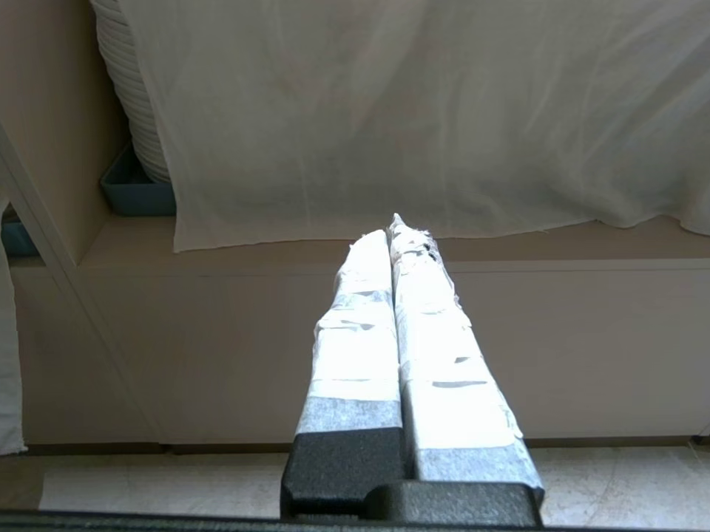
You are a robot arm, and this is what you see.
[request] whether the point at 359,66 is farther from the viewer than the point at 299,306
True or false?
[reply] false
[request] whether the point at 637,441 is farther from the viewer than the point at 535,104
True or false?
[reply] true
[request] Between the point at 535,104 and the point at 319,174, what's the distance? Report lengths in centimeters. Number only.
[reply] 22.4
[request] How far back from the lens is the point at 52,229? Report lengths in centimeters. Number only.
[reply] 44.5
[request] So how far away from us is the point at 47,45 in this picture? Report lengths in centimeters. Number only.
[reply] 42.8
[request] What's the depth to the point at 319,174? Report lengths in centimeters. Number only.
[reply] 50.5
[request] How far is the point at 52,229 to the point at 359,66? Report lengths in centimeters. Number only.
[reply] 32.7
